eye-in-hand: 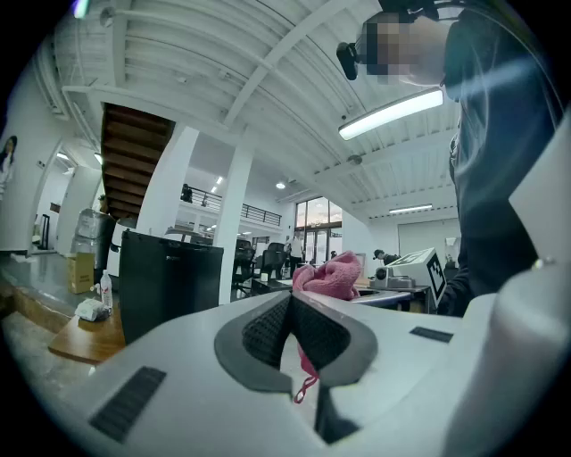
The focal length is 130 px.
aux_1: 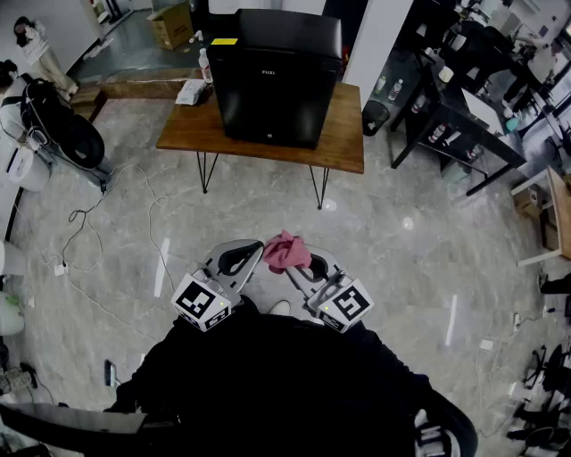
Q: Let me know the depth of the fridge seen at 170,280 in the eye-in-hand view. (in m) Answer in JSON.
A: {"estimate_m": 0.42}
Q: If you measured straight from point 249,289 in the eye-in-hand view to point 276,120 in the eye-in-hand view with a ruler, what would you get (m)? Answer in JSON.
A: {"estimate_m": 3.24}
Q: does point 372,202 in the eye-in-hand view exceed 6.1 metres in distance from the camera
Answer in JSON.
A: {"estimate": false}
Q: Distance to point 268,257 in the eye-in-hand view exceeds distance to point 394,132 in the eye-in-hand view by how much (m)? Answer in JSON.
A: {"estimate_m": 1.03}
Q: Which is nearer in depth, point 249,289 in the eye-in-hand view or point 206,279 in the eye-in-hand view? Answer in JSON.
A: {"estimate": "point 206,279 in the eye-in-hand view"}
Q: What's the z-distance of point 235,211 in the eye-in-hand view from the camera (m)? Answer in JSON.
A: {"estimate_m": 1.54}
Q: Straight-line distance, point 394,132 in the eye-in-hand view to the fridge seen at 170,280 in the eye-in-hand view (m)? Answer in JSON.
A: {"estimate_m": 2.72}
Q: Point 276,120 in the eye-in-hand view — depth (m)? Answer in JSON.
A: {"estimate_m": 1.59}
